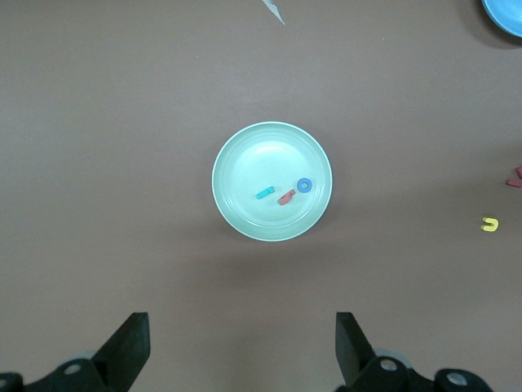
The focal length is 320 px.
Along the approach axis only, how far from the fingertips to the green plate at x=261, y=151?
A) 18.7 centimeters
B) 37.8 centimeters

B

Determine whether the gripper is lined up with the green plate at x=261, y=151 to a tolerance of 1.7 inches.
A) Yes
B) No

B

